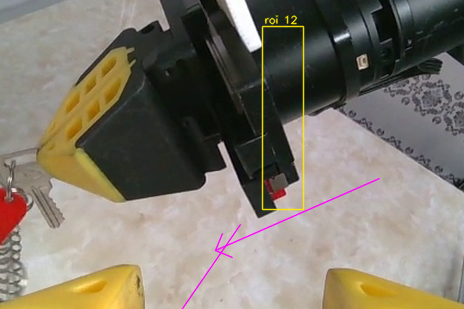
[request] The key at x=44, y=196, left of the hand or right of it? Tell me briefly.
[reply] In the photo, the key at x=44, y=196 is found to the left of the gripper.
